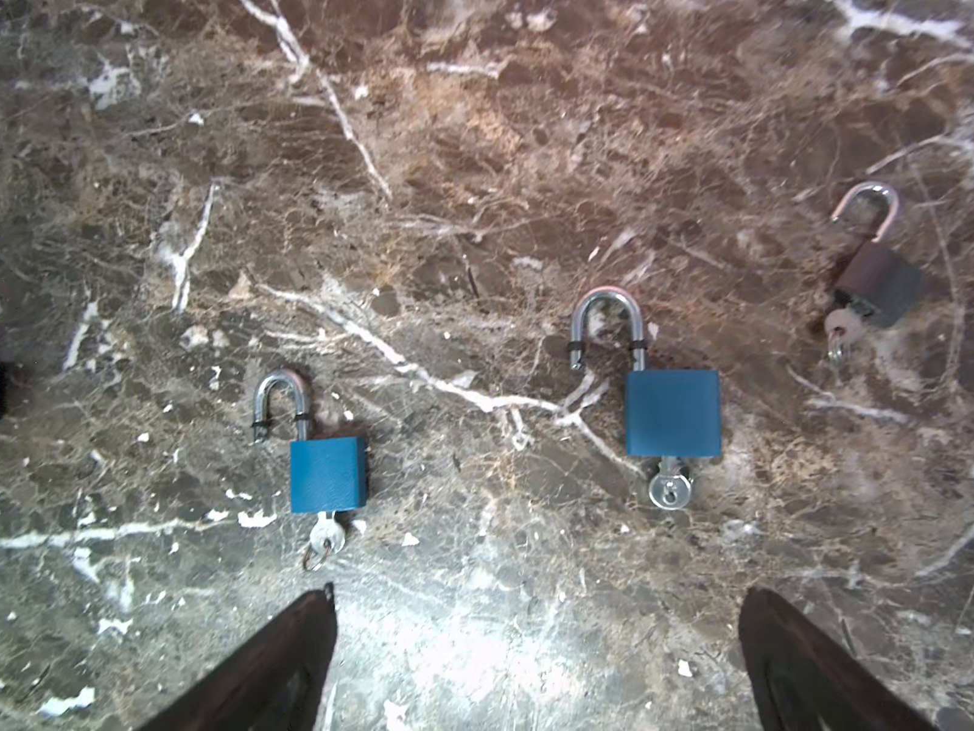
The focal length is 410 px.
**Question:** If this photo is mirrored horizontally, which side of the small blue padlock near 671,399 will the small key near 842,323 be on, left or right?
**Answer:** left

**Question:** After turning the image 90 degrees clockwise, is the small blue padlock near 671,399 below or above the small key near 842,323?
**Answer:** above

